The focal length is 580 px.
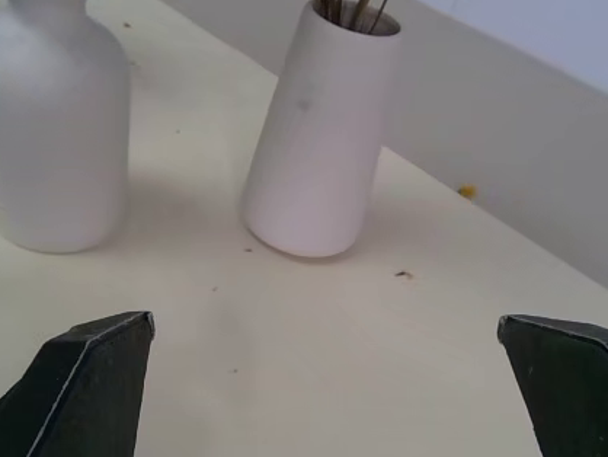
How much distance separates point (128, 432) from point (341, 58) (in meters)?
0.245

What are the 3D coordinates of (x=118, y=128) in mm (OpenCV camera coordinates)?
(-101, -54, 312)

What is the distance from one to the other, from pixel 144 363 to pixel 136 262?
0.257 metres

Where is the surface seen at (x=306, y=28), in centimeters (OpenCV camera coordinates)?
(0.1, -10.4, 30.8)

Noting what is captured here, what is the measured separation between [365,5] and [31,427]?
0.961ft

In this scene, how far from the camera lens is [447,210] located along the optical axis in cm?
49.0

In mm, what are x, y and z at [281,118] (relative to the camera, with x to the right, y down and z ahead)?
(-13, -61, 326)

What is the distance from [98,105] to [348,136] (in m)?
0.133

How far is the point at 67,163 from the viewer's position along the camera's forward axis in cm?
28.8

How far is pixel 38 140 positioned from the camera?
27.3cm

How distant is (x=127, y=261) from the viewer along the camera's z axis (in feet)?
1.123

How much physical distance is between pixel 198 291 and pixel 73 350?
0.879ft

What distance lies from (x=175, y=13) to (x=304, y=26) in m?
0.407

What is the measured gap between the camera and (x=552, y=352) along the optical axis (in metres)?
0.086

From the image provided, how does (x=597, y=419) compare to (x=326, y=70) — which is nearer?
(x=597, y=419)

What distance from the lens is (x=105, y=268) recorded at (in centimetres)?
33.3

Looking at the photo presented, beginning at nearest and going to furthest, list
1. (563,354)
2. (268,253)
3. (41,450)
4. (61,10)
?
(41,450)
(563,354)
(61,10)
(268,253)

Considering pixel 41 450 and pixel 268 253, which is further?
pixel 268 253

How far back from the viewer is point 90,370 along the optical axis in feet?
0.233

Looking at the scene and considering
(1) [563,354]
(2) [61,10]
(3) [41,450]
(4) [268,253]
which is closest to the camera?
(3) [41,450]

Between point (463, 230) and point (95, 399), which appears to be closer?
point (95, 399)

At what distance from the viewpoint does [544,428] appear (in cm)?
8.8

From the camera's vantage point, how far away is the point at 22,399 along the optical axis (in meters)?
0.064
